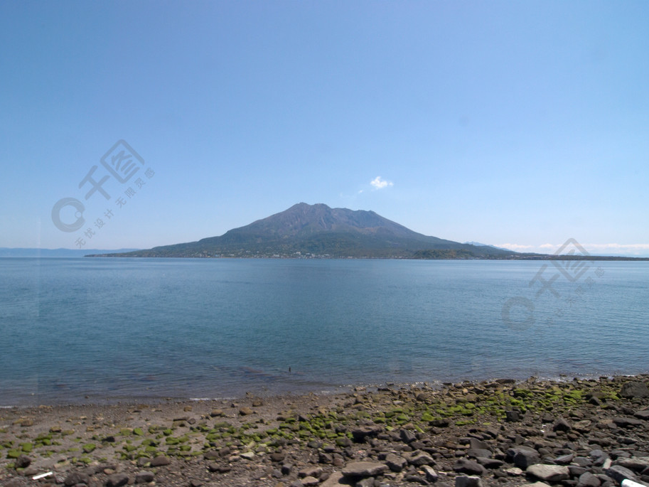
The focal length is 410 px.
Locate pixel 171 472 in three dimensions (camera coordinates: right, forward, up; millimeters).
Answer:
(-3177, 8564, -4777)

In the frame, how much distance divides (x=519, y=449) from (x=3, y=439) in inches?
510

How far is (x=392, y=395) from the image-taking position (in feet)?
50.4

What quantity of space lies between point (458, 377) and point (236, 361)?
10.8m

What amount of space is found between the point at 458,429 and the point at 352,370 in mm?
9140

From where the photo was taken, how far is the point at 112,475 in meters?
8.25

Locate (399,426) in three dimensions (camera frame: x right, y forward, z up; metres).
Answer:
(2.07, 11.28, -5.03)

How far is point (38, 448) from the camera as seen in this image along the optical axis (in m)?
10.3

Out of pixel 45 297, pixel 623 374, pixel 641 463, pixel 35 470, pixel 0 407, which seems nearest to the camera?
pixel 641 463

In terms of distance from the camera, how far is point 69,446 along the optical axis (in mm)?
10440

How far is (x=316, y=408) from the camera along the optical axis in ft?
45.4

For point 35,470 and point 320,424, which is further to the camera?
point 320,424

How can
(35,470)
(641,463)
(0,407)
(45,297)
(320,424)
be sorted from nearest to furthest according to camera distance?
(641,463)
(35,470)
(320,424)
(0,407)
(45,297)

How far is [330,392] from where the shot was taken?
16.5 meters

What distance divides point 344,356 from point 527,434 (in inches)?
504

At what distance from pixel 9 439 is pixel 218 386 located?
23.9 feet

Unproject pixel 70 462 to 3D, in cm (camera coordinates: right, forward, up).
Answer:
(-570, 925, -493)

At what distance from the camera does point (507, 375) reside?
18856 mm

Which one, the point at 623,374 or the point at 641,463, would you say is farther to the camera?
the point at 623,374

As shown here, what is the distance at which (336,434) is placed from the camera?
421 inches

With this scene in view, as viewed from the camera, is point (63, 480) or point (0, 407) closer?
point (63, 480)

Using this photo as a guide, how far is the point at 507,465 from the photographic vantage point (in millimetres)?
7939

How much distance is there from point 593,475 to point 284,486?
5398mm
